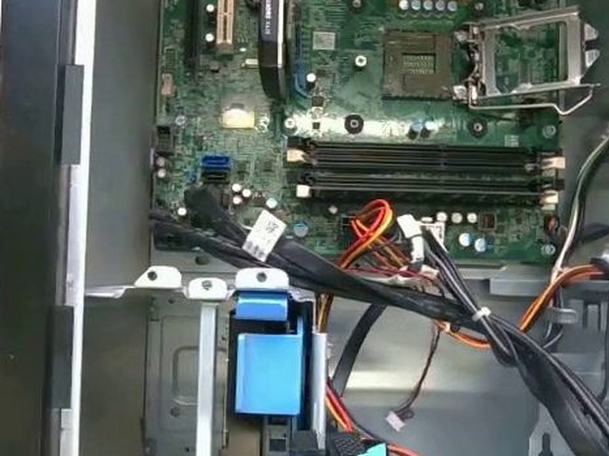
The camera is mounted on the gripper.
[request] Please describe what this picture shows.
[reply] The picture shows the interior of a desktop computer, with a circuit board, an empty processor socket with its metal frame raised, memory slots, bundled cables and a blue plastic part in a bay.
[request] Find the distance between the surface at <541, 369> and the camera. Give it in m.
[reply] 0.231 meters
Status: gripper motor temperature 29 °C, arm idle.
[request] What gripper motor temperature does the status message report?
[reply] The reported gripper motor temperature is 29 °C.
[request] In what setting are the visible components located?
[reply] The components are inside an open metal computer case.
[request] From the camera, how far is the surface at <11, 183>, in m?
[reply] 0.155 meters
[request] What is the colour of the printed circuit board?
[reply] Mostly green
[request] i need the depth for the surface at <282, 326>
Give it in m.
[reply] 0.171 meters
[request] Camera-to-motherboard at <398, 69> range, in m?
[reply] 0.321 meters
